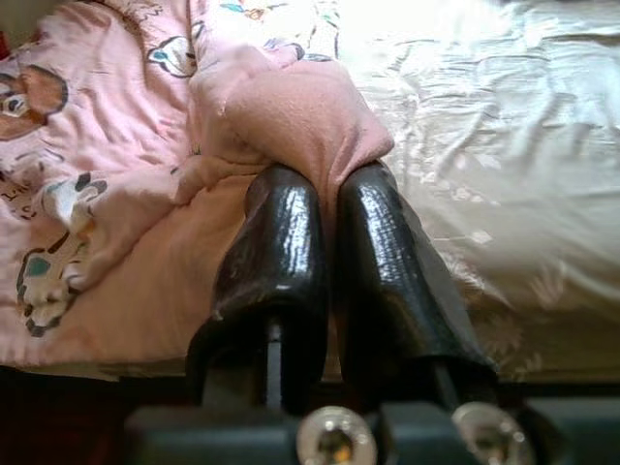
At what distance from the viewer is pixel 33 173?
492mm

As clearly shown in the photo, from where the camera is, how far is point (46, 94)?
2.039 feet

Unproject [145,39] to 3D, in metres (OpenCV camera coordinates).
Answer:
(-0.292, -0.348, 0.702)

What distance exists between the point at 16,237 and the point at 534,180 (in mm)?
670

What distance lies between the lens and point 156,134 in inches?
23.39

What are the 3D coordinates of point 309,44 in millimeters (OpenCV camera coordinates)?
(8, -389, 804)

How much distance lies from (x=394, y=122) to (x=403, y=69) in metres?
0.18

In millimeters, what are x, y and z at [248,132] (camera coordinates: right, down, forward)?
(-13, -22, 87)

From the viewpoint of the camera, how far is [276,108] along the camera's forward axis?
85 millimetres

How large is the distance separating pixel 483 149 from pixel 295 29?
1.607ft

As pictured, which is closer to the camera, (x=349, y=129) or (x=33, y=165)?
(x=349, y=129)

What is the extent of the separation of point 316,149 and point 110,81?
650 mm

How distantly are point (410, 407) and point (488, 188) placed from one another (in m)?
0.54

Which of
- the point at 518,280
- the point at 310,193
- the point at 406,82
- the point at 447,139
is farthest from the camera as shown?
the point at 406,82

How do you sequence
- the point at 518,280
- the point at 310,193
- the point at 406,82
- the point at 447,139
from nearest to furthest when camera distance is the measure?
the point at 310,193 < the point at 518,280 < the point at 447,139 < the point at 406,82

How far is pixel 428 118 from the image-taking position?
63.8cm

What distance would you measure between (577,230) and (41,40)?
39.10 inches

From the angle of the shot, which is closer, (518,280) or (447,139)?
(518,280)

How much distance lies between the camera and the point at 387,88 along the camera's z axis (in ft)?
2.28

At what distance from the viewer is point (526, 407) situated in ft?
0.20

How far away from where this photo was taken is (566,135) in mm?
599

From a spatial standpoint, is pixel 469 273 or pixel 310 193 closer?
pixel 310 193

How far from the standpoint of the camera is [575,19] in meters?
0.85
